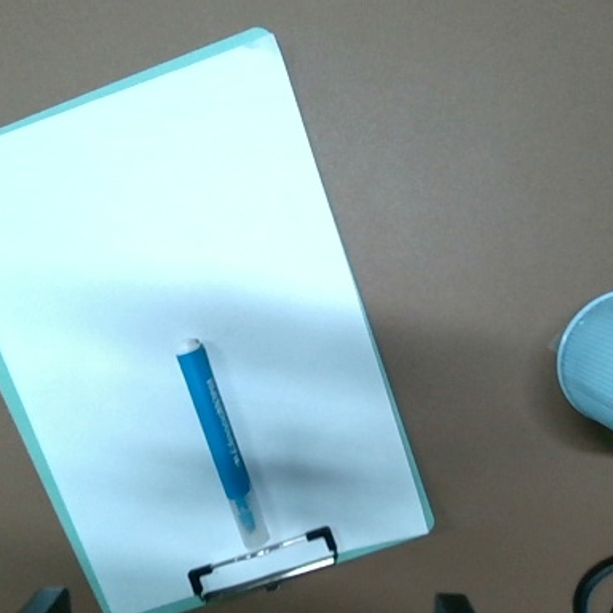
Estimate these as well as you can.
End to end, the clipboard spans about 31cm.
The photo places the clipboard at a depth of 36cm.
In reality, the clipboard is 22cm wide.
